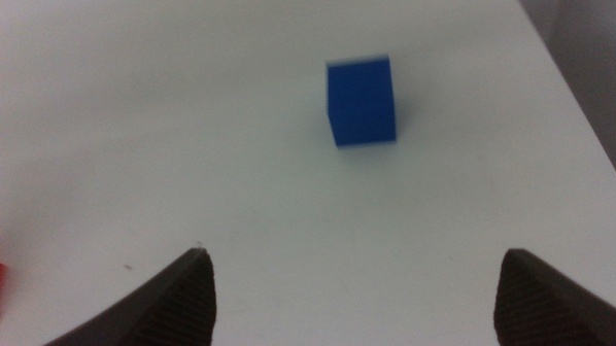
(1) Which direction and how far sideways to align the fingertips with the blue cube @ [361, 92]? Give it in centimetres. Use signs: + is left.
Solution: -1.7
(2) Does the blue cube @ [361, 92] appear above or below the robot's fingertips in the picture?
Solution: above
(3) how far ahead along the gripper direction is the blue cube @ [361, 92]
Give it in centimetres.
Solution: 24.1
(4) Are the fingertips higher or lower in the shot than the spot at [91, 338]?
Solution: higher
